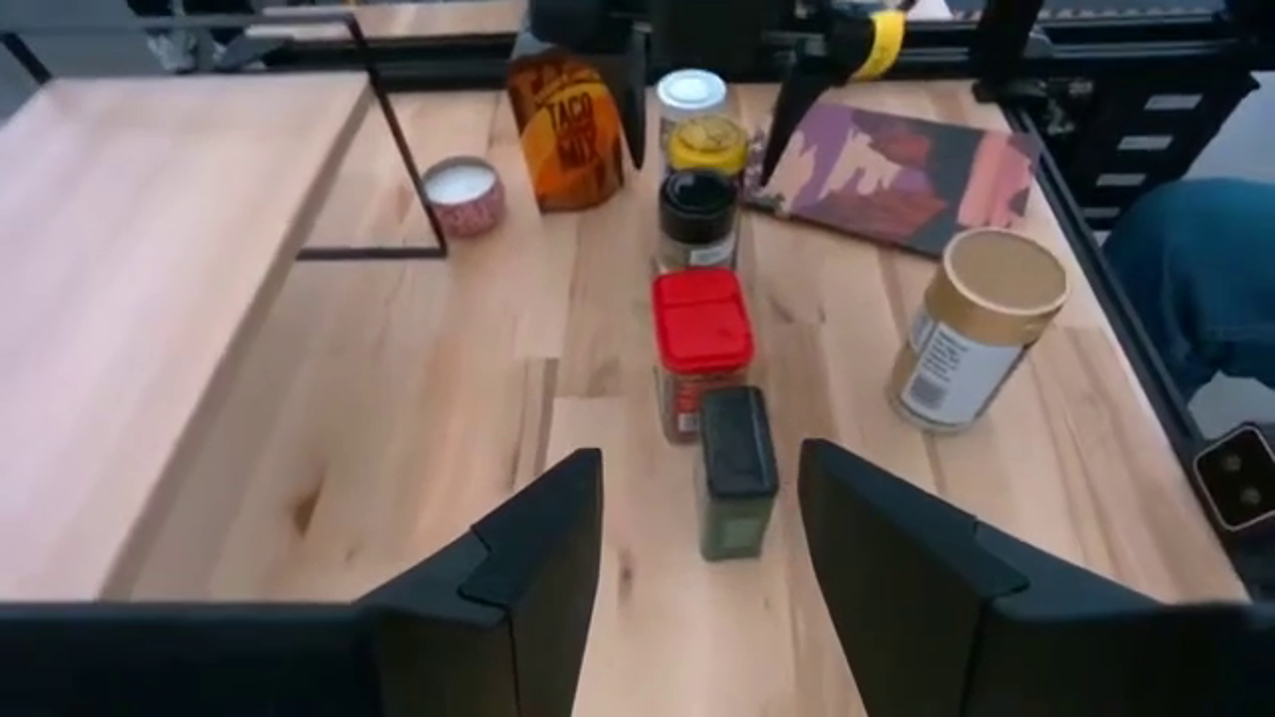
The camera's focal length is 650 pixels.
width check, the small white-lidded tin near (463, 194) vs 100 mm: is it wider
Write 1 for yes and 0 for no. 0
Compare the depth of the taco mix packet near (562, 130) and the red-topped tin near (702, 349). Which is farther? The more distant is the taco mix packet.
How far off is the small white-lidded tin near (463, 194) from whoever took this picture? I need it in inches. I'd say 18.7 in.
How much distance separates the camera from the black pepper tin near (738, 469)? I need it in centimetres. Looks like 28.4 cm.
